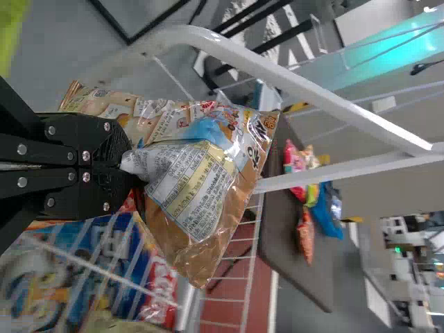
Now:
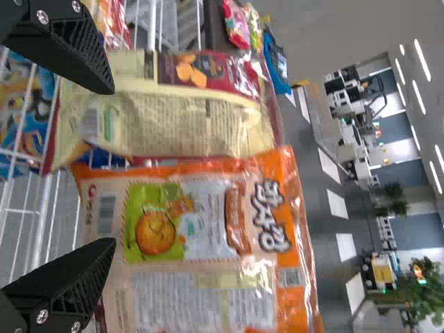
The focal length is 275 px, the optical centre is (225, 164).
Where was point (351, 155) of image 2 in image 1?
[405, 294]
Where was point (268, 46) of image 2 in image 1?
[324, 188]
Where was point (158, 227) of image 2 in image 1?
out of view
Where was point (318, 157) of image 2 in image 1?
[365, 290]
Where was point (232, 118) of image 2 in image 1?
out of view
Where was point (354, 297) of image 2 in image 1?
out of view
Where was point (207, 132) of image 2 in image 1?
out of view
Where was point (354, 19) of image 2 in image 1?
[419, 174]
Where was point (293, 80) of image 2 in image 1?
[346, 214]
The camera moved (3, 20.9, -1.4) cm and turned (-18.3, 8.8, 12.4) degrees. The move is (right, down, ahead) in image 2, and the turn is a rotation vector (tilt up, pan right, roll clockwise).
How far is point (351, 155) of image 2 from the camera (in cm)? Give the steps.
In image 1: (405, 294)
Lens distortion: small
Corrected for the turn = (405, 294) rotated by (18.3, -8.8, -12.4) degrees = (351, 162)
Disparity in y = 162 - 155 = 7 px, too small to triangulate
Estimated depth ≈ 672.5 cm
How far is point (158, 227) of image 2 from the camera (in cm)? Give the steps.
In image 1: out of view, so can't triangulate
Estimated depth ≈ 22.0 cm
